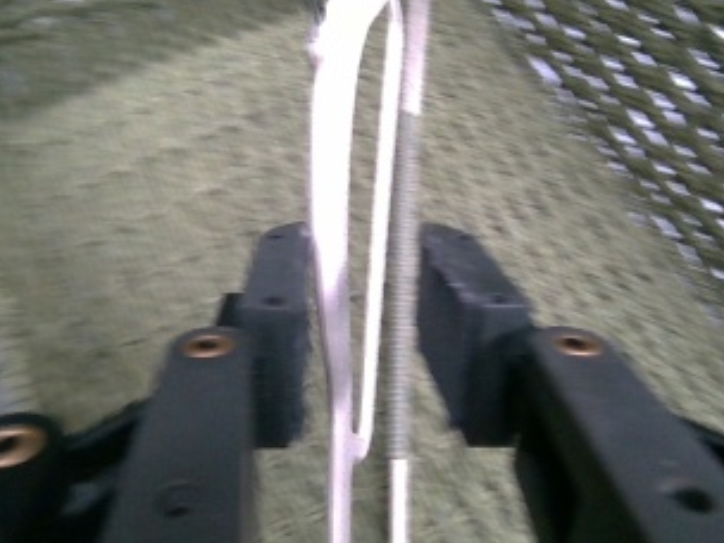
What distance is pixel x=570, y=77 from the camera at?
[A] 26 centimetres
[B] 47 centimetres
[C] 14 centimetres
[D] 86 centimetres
[A]
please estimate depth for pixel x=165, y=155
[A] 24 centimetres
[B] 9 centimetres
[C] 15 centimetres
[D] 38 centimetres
[A]
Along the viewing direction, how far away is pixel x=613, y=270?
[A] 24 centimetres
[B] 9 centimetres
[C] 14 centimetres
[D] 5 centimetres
[A]
